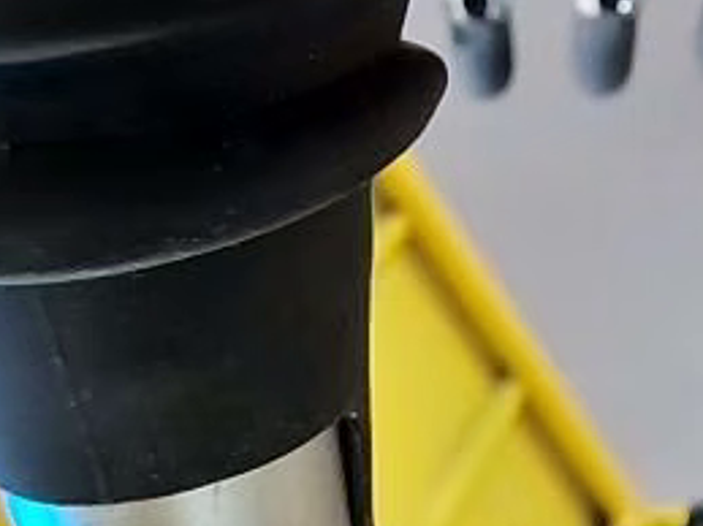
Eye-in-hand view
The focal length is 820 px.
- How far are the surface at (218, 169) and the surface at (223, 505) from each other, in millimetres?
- 37mm.
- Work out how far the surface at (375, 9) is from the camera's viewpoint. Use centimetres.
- 6.6cm.
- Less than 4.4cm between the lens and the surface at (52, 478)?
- No.
